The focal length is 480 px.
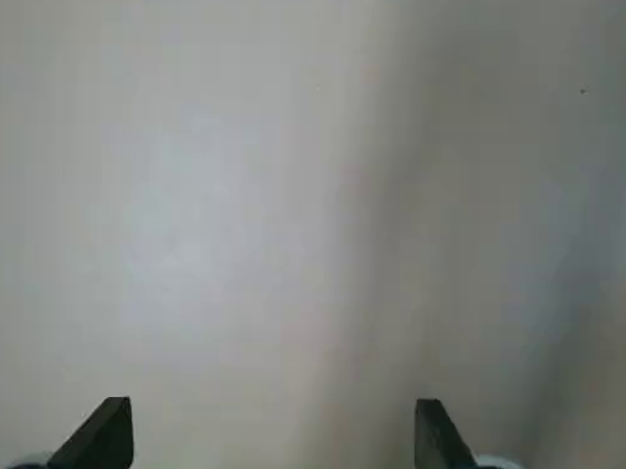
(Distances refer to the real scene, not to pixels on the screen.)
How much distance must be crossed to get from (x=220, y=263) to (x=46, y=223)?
21.6 centimetres

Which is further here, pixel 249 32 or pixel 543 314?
pixel 543 314

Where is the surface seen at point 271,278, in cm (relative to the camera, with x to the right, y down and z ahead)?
(-5.2, 5.5, 59.7)

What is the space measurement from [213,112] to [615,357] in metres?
0.597

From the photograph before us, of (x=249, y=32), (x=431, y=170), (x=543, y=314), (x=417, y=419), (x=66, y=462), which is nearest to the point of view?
(x=66, y=462)

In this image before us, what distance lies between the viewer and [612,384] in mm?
636

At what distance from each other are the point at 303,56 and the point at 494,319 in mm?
397

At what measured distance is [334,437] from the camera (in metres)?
0.646

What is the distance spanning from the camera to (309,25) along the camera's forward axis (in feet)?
1.755

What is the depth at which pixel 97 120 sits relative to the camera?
0.552 metres

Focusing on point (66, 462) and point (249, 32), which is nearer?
point (66, 462)

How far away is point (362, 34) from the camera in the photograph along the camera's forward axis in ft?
1.764

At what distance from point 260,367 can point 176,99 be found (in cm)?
34.7

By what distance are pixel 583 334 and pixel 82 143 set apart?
663 mm

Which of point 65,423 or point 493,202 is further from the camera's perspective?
point 65,423

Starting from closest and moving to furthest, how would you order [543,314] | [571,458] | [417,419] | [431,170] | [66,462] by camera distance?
[66,462]
[417,419]
[431,170]
[543,314]
[571,458]

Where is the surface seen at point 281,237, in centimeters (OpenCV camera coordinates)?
(-3.9, 0.4, 58.6)

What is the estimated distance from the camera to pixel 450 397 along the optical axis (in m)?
0.636

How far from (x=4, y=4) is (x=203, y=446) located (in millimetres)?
587

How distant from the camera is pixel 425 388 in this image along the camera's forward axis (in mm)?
633

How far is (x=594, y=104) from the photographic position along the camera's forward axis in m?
0.559

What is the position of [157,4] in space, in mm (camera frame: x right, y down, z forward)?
(-170, -251, 527)

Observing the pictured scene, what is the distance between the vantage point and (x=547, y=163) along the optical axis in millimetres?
572
